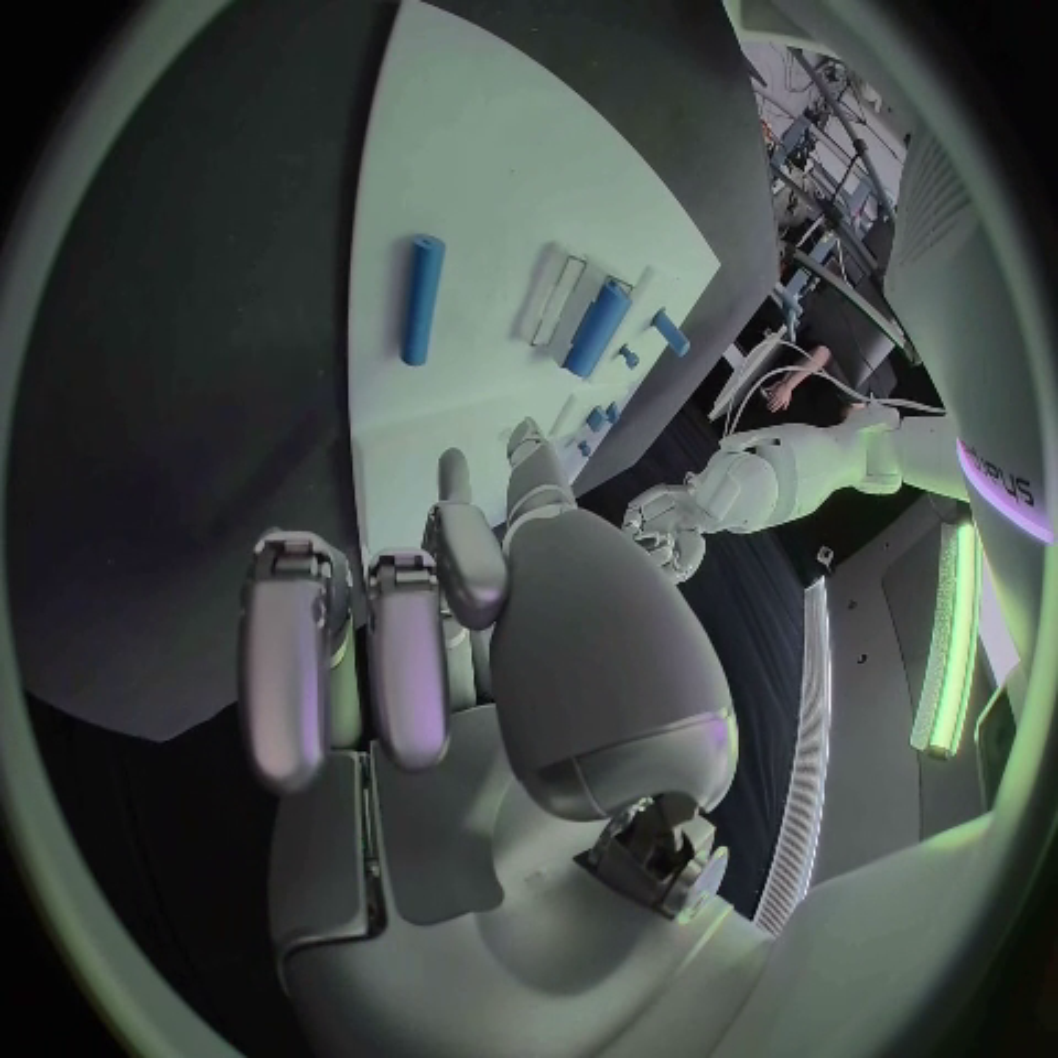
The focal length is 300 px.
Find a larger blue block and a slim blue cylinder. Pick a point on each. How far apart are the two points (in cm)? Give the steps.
Larger blue block: at (598, 329), depth ≈ 18.2 cm
Slim blue cylinder: at (422, 298), depth ≈ 10.8 cm
Offset across the image ≈ 10.0 cm
Depth offset = 18.2 - 10.8 = 7.4 cm
Total distance = √(offset across the image² + depth offset²) = √(10.0² + 7.4²) = 12.4 cm
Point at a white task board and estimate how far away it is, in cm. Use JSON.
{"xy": [510, 199], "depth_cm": 10.7}
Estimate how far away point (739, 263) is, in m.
0.286
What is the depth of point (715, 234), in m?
0.212
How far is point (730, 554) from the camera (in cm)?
166.2
